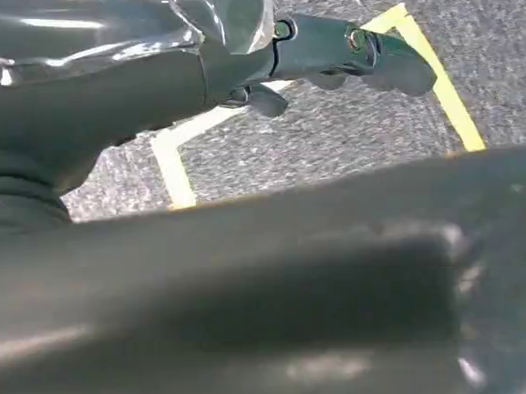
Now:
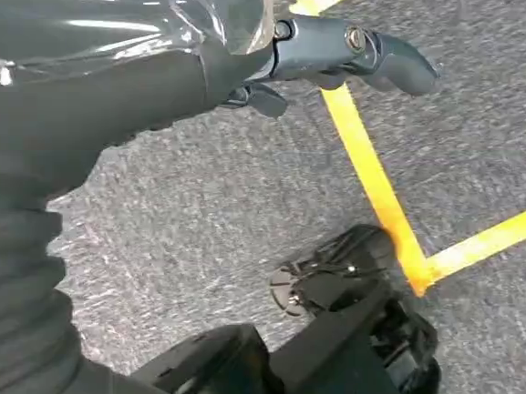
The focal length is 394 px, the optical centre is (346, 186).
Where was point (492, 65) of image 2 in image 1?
[523, 98]
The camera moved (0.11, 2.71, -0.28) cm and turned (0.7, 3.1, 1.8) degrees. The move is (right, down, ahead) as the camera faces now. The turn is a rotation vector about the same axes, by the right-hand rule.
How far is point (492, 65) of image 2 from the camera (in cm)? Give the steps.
Same point in image 1: (523, 98)
Lens distortion: small
With the camera's turn undone = (523, 98) rotated by (-0.7, -3.1, -1.8) degrees = (495, 100)
Parallax in y = 100 − 65 = 35 px
Pixels from centre = 100 − 186 = -86 px
Depth = (focal length × move down − pixels from centre × move ahead) ÷ parallax = (394 × 2.71 − (-86) × (-0.28)) ÷ 35 = (1067.74 − 24.08) ÷ 35 = 1043.66 ÷ 35 = 29.8 cm
